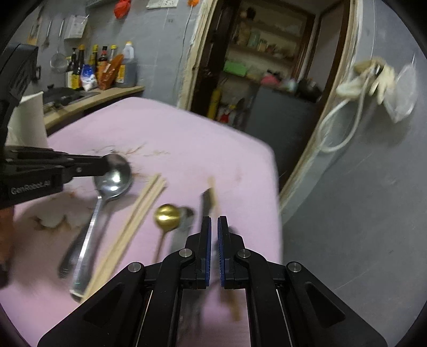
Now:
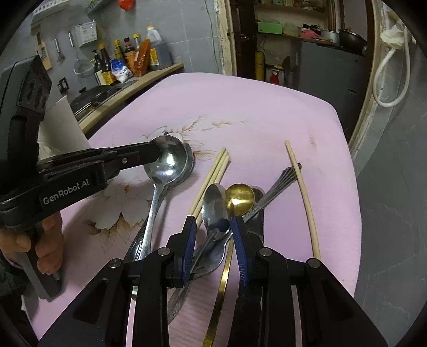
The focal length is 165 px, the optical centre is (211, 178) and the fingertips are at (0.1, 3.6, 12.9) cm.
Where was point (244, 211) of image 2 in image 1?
[172, 226]
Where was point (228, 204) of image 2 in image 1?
[158, 219]
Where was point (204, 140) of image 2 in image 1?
[143, 165]
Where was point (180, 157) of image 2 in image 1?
[124, 176]
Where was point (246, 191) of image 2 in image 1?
[174, 210]
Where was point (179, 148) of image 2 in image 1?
[125, 167]
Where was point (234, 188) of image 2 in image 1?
[164, 207]
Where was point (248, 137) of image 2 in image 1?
[181, 168]
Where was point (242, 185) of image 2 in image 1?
[170, 205]
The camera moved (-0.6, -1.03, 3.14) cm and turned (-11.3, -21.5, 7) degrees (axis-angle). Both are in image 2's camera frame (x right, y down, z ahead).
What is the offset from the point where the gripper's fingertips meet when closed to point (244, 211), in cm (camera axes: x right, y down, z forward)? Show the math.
In image 1: (172, 226)
Lens distortion: too large to triangulate
Depth by eye ≈ 13.5 cm
Right of the camera = (x - centre x) · depth / focal length = (244 - 211) · 13.5 / 165 = 2.7 cm
Down from the camera = (y - centre y) · depth / focal length = (211 - 178) · 13.5 / 165 = 2.7 cm
Offset = (right, down, depth) - fingertips = (2.7, 2.7, 13.5) - (0.1, 3.6, 12.9) = (2.6, -0.9, 0.6) cm
Between the fingers? maybe
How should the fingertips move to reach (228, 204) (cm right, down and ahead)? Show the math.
In image 1: (158, 219)
Lens distortion: too large to triangulate
Depth by eye ≈ 13.0 cm
Right of the camera = (x - centre x) · depth / focal length = (228 - 211) · 13.0 / 165 = 1.3 cm
Down from the camera = (y - centre y) · depth / focal length = (204 - 178) · 13.0 / 165 = 2.0 cm
Offset = (right, down, depth) - fingertips = (1.3, 2.0, 13.0) - (0.1, 3.6, 12.9) = (1.2, -1.6, 0.1) cm
Between the fingers? maybe
